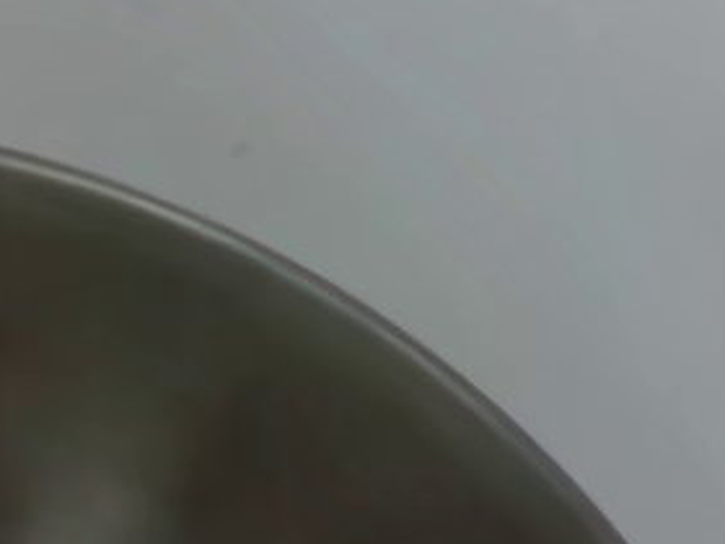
What is the depth value of the surface at 576,459? Roughly 11.9 in from the viewpoint.
In this picture, how far from the camera is the surface at 9,6? 13.0 in.
Distance of the surface at 242,91 from the lens? 13.2 in, roughly.
